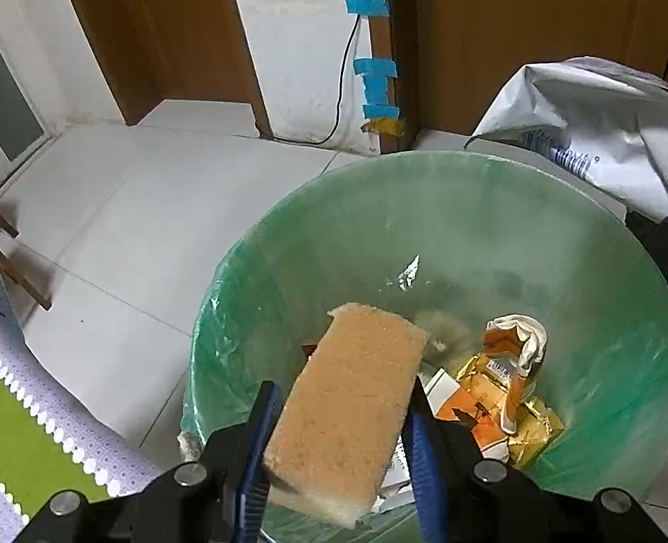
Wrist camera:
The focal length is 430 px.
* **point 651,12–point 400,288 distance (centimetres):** 120.9
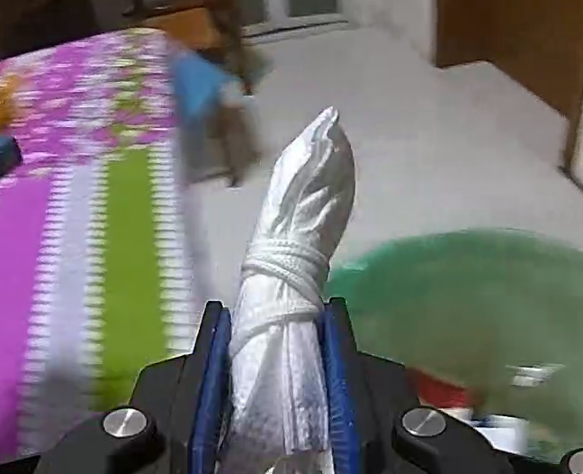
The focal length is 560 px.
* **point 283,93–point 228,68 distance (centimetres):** 34.4
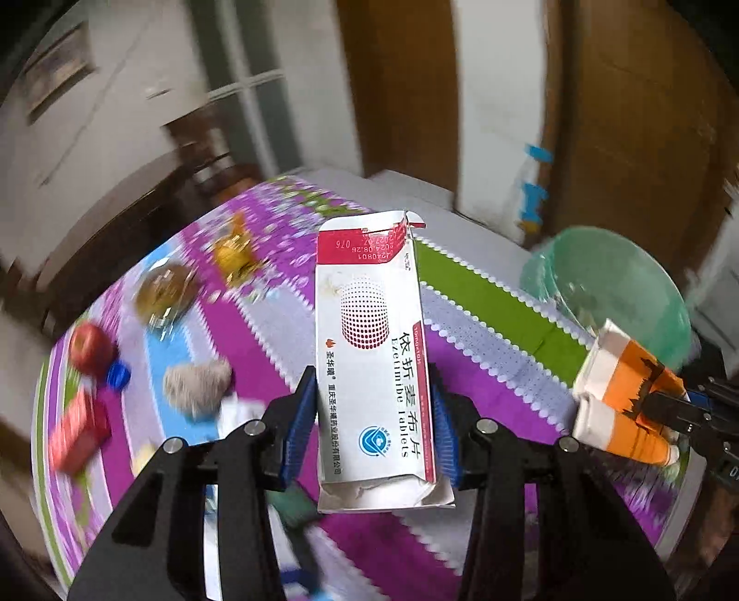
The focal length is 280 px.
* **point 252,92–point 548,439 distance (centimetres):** 260.4
